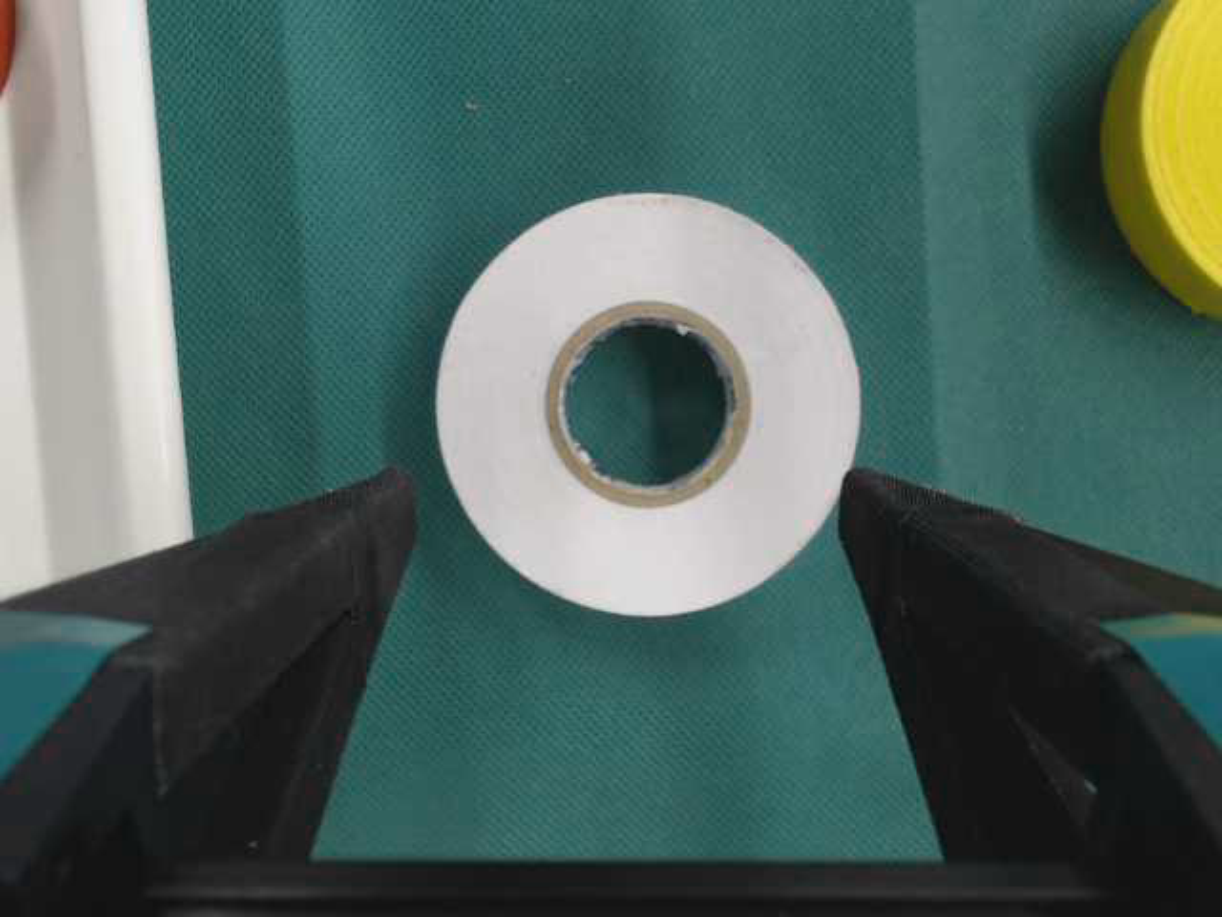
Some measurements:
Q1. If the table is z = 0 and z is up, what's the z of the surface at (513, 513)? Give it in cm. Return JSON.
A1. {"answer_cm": 1.8}

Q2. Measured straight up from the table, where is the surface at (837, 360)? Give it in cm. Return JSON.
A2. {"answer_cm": 1.8}

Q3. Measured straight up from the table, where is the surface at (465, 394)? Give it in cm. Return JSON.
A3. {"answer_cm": 1.9}

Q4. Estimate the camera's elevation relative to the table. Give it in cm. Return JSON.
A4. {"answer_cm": 23.5}

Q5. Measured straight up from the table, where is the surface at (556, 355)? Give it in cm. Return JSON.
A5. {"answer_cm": 1.8}

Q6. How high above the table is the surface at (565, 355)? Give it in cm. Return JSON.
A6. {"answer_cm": 1.8}

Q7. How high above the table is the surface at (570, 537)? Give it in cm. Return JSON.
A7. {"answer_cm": 1.8}

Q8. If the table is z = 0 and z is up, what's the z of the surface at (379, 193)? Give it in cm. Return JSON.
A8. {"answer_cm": 0.0}

